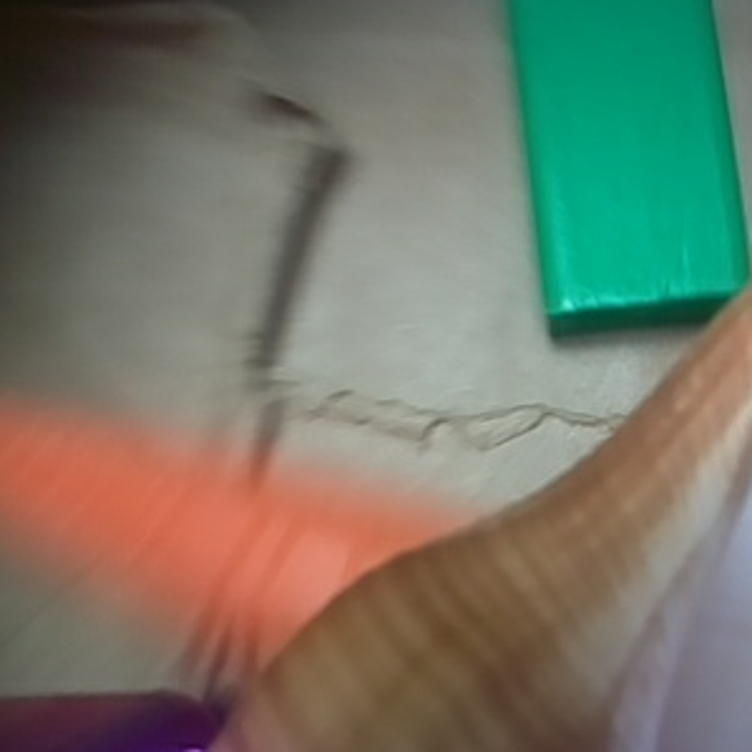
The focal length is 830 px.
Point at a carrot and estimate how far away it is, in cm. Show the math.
Pixel: (142, 501)
Opposite edges: (143, 606), (187, 438)
Size in pixels = √((187 − 143)² + (606 − 438)²) = 174 px
Physical size ≈ 2.7 cm
Distance = focal length × physical size / size in pixels = 830 × 2.7 / 174 = 12.9 cm
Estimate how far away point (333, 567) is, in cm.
12.7
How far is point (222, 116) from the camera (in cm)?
12.9
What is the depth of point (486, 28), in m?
0.132
